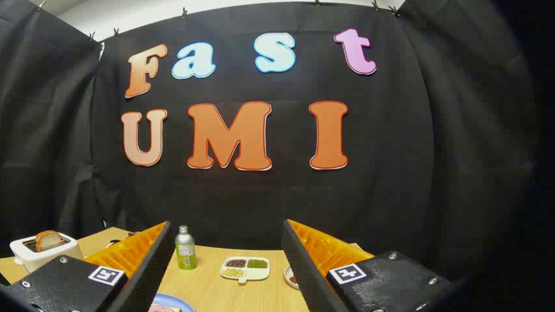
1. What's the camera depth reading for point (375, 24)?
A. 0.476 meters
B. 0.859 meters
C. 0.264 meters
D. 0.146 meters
B. 0.859 meters
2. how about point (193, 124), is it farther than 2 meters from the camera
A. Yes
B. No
B. No
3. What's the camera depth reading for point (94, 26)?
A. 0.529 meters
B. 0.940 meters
B. 0.940 meters
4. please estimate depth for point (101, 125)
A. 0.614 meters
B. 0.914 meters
B. 0.914 meters
